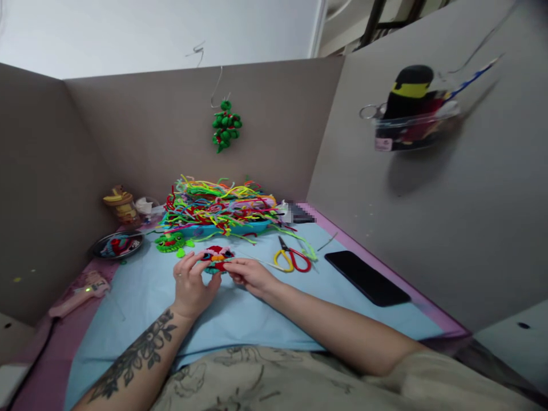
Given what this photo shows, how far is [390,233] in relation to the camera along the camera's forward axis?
0.530 metres

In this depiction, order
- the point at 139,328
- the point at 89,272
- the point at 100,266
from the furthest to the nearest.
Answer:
the point at 100,266 → the point at 89,272 → the point at 139,328

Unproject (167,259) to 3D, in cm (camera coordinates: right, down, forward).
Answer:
(-29.5, 20.6, 44.0)

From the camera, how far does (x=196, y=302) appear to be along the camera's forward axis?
0.285 metres

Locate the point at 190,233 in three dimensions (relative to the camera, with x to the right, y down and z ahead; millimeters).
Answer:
(-264, 120, 527)

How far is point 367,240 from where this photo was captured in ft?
1.942

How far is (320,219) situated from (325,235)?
100 millimetres

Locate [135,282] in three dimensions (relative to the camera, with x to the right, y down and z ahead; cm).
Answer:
(-33.3, 25.5, 35.9)

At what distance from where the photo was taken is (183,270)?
288 millimetres

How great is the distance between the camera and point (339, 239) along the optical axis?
64.2cm

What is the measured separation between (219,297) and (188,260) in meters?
0.143

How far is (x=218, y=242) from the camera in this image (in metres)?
0.540

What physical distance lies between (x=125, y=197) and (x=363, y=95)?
78.1 centimetres

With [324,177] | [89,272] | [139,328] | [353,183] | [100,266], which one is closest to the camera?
[139,328]

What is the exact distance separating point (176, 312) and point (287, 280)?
0.867ft

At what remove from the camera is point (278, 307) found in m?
0.356

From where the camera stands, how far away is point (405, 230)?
504 millimetres

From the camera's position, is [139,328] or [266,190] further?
[266,190]

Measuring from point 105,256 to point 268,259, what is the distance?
0.466m

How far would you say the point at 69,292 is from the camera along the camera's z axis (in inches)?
11.65

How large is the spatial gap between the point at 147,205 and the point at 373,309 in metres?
0.723

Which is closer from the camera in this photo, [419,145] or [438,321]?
[419,145]

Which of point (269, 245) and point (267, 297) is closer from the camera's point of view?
point (267, 297)
